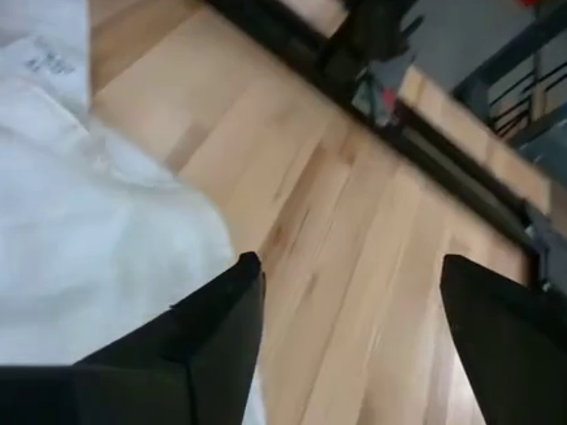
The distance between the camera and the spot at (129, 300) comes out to 31 cm.
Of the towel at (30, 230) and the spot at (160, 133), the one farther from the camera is the spot at (160, 133).
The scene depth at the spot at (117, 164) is 35 cm.
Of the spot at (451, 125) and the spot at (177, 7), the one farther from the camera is the spot at (451, 125).
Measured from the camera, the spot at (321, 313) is 37 cm away.
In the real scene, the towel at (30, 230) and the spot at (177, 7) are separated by 28 cm, point to point.
